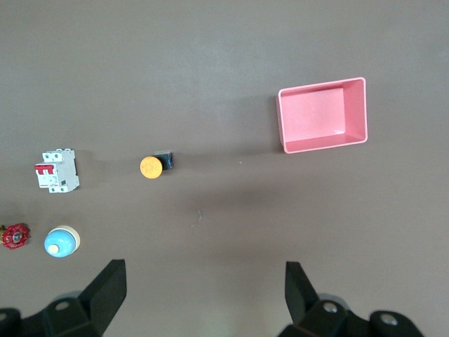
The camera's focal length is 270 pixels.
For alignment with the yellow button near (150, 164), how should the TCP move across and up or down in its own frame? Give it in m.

0.116 meters left, 0.033 meters up

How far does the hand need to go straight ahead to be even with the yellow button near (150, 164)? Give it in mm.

307 millimeters

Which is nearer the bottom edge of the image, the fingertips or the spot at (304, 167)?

the fingertips

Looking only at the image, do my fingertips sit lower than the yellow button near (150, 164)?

yes

